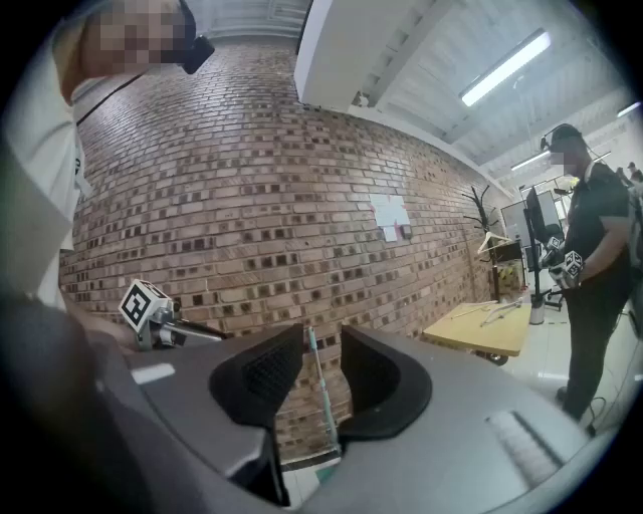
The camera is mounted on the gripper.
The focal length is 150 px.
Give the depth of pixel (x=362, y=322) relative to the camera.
73.3 cm

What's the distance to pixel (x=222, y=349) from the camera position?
5.9 cm

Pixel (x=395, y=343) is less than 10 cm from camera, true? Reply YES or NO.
YES

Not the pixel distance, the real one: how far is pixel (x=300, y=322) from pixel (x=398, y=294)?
58.3 cm

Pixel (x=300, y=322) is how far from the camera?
64.8 cm

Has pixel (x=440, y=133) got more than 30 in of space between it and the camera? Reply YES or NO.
YES

